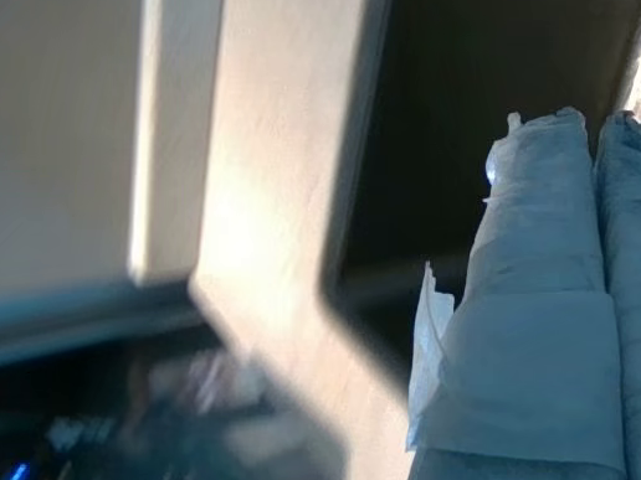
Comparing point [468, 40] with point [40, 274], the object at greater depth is point [40, 274].
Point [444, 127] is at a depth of 489 mm.
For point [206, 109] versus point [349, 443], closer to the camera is point [349, 443].
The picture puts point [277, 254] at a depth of 534 mm.
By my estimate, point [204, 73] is 559 mm from the camera.
